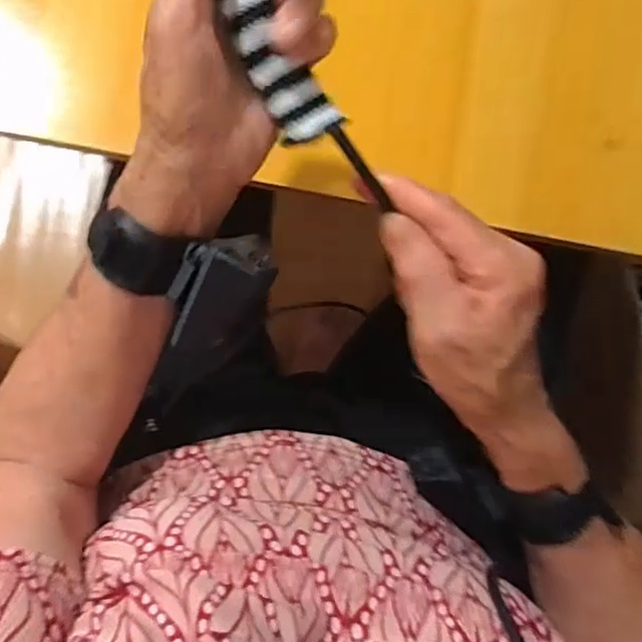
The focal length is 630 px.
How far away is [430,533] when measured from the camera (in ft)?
1.26

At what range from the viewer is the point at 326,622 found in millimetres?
297

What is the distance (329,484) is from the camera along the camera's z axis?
1.226 ft

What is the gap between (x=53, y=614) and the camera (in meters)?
0.25

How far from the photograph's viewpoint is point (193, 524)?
31.2 centimetres

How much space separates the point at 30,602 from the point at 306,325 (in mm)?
679

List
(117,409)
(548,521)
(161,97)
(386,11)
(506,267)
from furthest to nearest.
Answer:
(386,11), (548,521), (117,409), (506,267), (161,97)

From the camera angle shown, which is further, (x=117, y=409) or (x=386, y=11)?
(x=386, y=11)

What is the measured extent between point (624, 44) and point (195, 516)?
41.2cm

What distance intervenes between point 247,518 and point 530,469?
146 millimetres

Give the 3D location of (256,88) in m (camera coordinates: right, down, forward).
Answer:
(-0.032, -0.106, 0.284)

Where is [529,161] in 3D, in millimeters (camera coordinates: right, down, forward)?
(135, -110, 463)

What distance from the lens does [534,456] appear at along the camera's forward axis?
34.1cm

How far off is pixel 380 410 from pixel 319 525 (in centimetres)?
17.4

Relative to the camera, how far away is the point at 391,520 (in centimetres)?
37.1

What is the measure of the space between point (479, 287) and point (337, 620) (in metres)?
0.17

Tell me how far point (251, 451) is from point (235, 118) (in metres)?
0.20

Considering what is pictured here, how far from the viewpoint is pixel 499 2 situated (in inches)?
18.29

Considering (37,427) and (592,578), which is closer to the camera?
(37,427)

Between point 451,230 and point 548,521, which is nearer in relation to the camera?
point 451,230

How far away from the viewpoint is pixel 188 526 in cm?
31.1

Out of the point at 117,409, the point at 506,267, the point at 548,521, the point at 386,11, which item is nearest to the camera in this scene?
the point at 506,267

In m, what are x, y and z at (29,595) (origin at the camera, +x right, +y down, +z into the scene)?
(-0.122, 0.114, 0.249)
